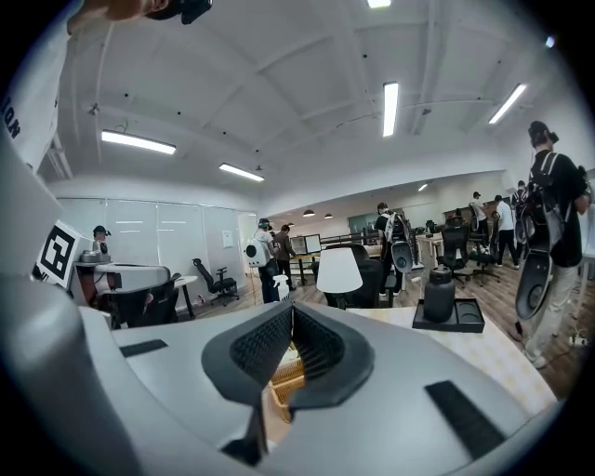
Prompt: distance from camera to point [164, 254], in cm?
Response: 227.2 centimetres.

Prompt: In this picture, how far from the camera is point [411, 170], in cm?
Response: 260.7 centimetres.

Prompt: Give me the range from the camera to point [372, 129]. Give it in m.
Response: 2.727 metres.

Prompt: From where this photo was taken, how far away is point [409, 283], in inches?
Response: 88.4 inches.

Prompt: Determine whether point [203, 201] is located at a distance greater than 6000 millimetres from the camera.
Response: No.

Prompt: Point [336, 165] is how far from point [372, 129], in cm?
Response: 131.4 centimetres.

